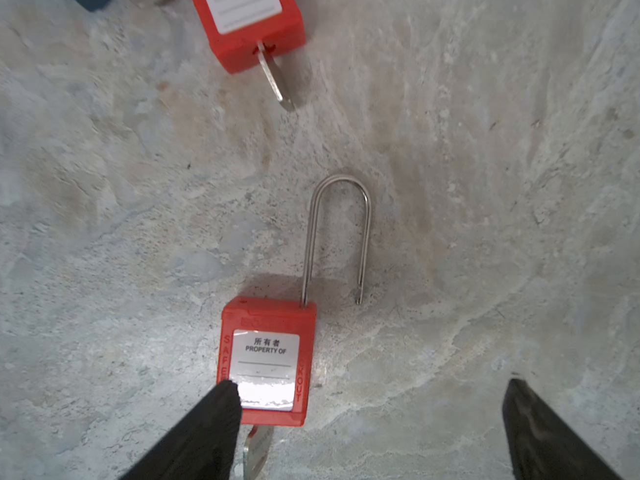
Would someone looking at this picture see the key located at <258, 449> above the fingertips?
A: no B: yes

A: no

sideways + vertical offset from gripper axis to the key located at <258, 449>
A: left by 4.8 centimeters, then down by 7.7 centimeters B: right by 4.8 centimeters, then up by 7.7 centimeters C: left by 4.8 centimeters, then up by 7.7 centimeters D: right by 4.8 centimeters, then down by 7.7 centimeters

A: left by 4.8 centimeters, then down by 7.7 centimeters

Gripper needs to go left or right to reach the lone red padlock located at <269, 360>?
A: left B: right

A: left

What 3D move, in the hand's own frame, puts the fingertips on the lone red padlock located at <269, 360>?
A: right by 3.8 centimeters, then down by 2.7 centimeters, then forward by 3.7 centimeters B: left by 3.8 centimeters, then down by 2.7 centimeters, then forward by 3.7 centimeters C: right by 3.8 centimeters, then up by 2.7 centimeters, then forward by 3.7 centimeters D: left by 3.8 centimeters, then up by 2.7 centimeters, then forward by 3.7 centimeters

B: left by 3.8 centimeters, then down by 2.7 centimeters, then forward by 3.7 centimeters

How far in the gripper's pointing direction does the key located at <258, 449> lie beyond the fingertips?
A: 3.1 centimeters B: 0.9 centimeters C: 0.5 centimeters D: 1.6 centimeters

A: 3.1 centimeters

